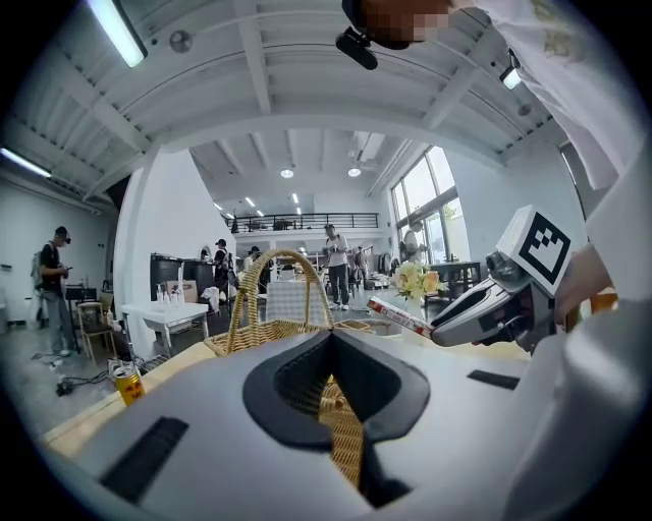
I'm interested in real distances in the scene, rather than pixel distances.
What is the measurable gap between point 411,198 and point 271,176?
17.586 feet

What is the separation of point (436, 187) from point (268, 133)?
510.6 cm

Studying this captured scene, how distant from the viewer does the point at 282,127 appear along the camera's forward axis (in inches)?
53.63

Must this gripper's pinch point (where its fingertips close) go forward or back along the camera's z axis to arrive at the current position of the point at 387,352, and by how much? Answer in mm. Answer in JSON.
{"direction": "back", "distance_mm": 41}

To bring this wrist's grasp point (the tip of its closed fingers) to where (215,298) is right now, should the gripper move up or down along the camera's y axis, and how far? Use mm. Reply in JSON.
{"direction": "down", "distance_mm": 564}

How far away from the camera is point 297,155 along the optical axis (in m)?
4.588

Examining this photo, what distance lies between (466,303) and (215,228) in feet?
15.562

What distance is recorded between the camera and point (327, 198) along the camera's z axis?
6.295m

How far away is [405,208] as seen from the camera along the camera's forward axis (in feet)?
17.574

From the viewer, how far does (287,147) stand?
4170mm

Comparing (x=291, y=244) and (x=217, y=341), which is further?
(x=291, y=244)

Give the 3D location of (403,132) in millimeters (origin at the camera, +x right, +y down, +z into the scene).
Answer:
(928, -1555, 1482)

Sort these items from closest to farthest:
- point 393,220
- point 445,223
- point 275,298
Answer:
point 275,298 → point 445,223 → point 393,220

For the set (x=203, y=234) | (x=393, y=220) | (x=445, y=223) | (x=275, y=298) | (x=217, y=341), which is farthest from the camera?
(x=393, y=220)

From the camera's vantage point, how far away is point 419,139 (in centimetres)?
156.2

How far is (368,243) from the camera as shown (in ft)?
21.394

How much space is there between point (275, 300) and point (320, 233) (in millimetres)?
4846

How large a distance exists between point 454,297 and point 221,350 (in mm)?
3203

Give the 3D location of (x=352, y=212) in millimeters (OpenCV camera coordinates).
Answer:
(1020, -1949, 6366)

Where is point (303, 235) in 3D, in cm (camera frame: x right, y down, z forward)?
(-106.1, -90.4, 617.1)

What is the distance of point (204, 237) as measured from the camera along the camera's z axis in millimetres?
2987

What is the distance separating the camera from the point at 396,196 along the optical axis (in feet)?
19.285

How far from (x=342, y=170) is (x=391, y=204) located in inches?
95.48

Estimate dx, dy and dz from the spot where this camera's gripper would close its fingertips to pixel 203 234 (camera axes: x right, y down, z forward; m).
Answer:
(-2.913, -0.588, 2.839)

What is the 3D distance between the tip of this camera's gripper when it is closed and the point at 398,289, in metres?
0.506

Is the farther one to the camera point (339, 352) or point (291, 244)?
point (291, 244)

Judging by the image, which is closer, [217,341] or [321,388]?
[321,388]
